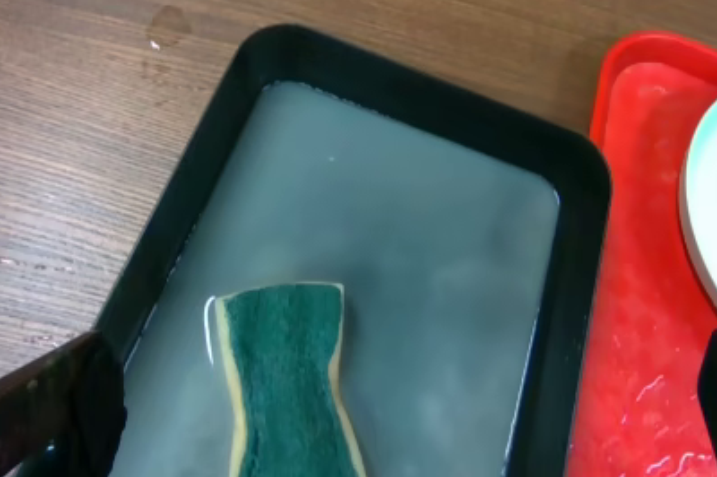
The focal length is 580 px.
If the photo were mistakenly rotated 180 degrees and then flipped top-to-bottom, which side of centre would the red tray at pixel (639, 427) be on, left or right?
Answer:
Left.
Should a rope on the red tray at pixel (639, 427) be pulled rightwards to centre it in the frame?
Answer:
No.
